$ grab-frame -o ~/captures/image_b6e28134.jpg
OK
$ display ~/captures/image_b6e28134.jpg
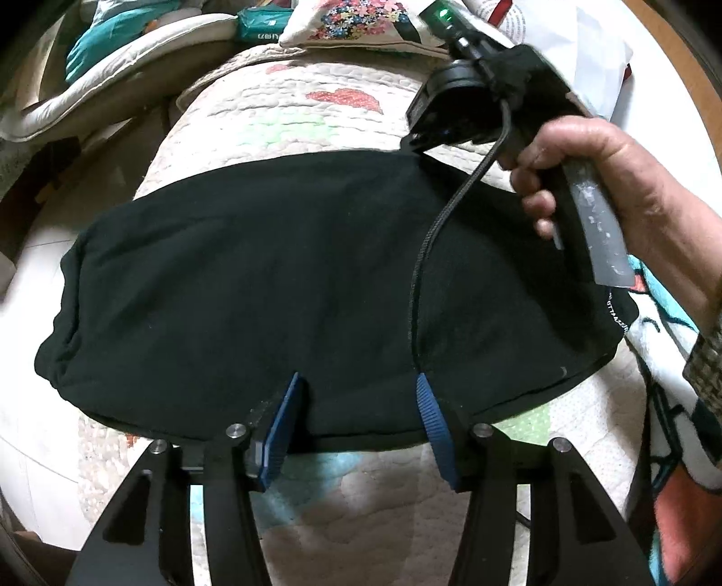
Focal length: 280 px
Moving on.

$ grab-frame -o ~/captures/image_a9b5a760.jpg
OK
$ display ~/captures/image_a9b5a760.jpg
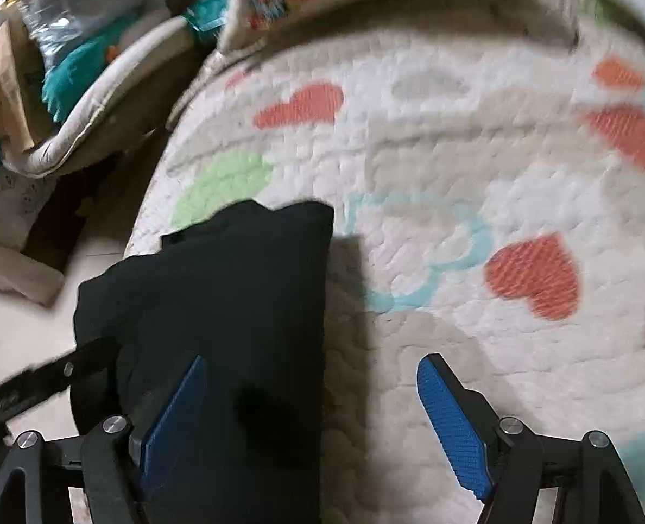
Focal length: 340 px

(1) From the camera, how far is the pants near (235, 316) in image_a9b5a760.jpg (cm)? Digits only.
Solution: 16.1
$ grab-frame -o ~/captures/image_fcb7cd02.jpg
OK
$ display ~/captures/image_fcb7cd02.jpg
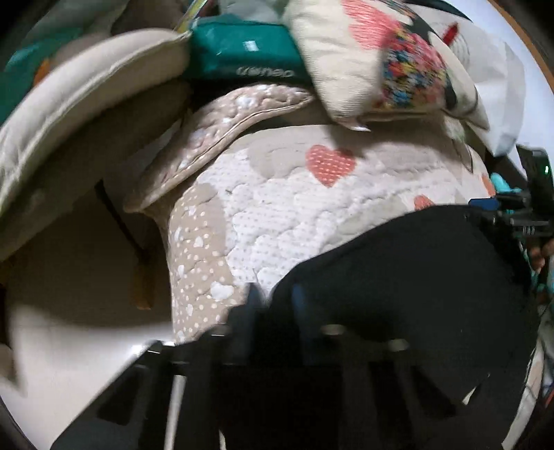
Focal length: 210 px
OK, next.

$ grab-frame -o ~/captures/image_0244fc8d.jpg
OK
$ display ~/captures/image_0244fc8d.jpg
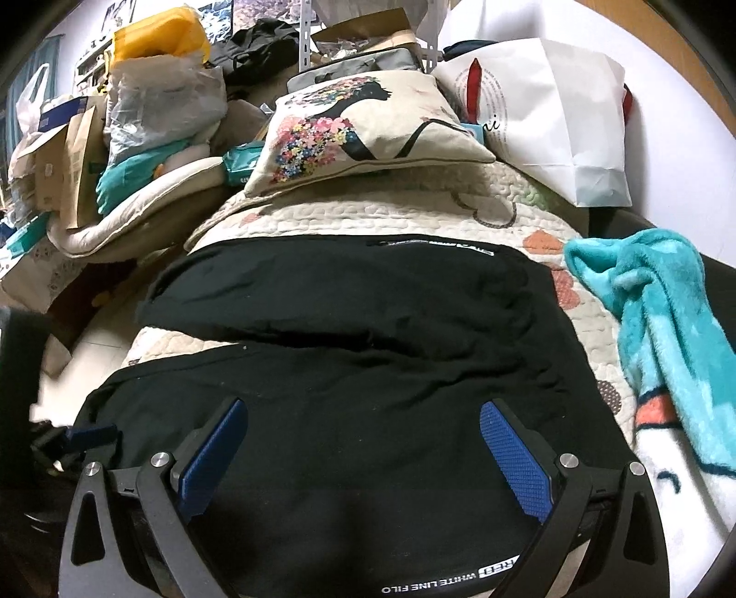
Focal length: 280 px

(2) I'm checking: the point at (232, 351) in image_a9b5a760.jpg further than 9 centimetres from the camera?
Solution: yes
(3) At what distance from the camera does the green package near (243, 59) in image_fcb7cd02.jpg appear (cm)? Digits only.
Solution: 14.9
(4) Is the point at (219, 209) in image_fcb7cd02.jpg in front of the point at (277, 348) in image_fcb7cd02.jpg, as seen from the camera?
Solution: no
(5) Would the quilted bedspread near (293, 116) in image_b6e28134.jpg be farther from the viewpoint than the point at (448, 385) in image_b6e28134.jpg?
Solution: yes
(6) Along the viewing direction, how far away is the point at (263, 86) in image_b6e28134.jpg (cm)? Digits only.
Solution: 25.8
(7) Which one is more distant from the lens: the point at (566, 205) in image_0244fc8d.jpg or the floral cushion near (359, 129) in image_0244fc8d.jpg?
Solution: point at (566, 205) in image_0244fc8d.jpg
